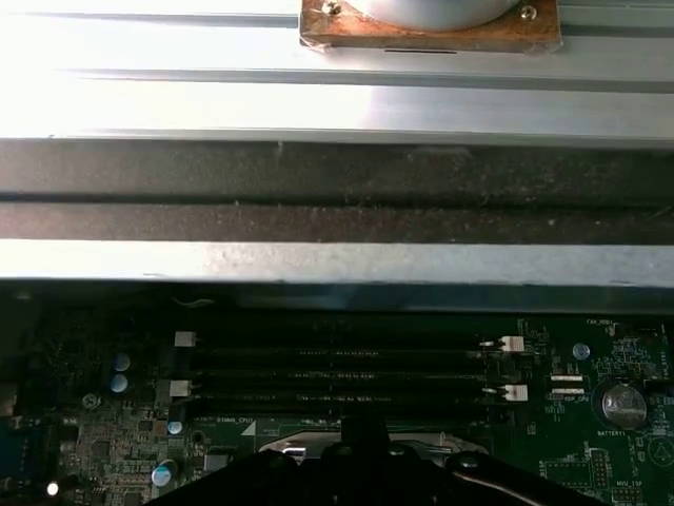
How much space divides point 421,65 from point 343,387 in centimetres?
19.4

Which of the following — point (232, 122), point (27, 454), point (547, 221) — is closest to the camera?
point (547, 221)

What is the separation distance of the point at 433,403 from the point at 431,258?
0.154 meters

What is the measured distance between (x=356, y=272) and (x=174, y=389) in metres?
0.149

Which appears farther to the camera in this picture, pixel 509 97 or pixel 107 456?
pixel 509 97

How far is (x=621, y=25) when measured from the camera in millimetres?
263

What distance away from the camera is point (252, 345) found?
19.5 centimetres

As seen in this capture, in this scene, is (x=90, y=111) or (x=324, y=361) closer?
(x=324, y=361)

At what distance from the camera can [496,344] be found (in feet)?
0.615

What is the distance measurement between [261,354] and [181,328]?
0.040 m

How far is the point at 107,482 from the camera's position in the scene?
182 millimetres

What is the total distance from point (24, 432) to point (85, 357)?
38 millimetres

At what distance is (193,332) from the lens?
18.1cm

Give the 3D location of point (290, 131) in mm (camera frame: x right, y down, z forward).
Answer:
(-28, -75, 245)

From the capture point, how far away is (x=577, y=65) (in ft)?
0.838

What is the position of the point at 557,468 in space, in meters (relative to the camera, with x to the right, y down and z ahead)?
(0.099, 0.095, 0.186)

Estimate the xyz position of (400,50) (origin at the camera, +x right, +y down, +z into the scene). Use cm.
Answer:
(3.9, -12.8, 25.5)

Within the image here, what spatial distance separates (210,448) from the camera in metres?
0.185

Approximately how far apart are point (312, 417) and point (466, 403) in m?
0.070

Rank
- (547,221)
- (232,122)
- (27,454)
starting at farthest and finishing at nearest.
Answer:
(232,122), (27,454), (547,221)

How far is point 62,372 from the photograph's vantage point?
192 mm

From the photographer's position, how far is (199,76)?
25.3 cm

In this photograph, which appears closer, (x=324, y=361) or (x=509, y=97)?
(x=324, y=361)
